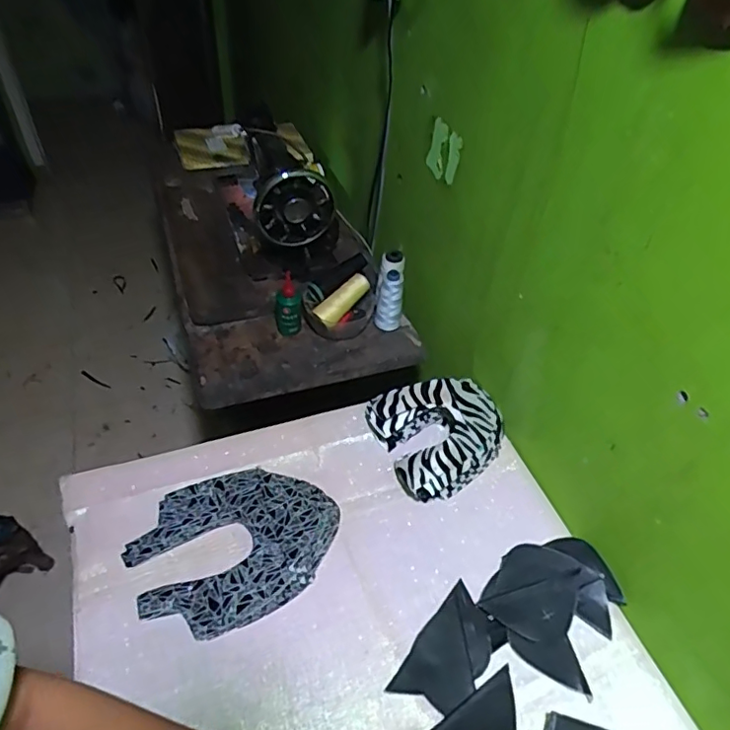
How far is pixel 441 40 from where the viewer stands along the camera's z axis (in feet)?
2.831

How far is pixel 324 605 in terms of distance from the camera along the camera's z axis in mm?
659

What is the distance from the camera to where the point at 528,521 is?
2.412 feet

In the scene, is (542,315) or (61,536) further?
(61,536)

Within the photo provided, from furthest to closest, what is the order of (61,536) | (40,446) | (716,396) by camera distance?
(40,446) → (61,536) → (716,396)

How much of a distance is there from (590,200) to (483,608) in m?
0.482

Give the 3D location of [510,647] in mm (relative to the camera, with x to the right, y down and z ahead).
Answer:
(167, 325, 638)

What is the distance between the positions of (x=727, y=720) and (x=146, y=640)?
0.610 m

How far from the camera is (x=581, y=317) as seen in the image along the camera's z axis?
2.152 ft

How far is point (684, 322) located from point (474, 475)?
1.212ft

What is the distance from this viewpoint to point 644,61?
504 millimetres

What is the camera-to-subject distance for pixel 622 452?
62.1cm

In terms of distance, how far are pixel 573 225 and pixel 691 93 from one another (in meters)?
0.189

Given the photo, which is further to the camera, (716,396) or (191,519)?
(191,519)

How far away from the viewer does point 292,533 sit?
682 mm

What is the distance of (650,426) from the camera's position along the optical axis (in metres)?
0.573

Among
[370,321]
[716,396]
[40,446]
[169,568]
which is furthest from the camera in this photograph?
[40,446]

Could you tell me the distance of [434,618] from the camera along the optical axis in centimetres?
65.0

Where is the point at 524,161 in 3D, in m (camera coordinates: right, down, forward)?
(0.203, -0.260, 0.710)

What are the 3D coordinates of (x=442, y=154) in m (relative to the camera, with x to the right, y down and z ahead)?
(0.124, -0.336, 0.886)

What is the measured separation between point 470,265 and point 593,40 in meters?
0.382

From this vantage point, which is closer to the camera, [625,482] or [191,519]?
[625,482]

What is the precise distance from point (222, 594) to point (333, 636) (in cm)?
13.8
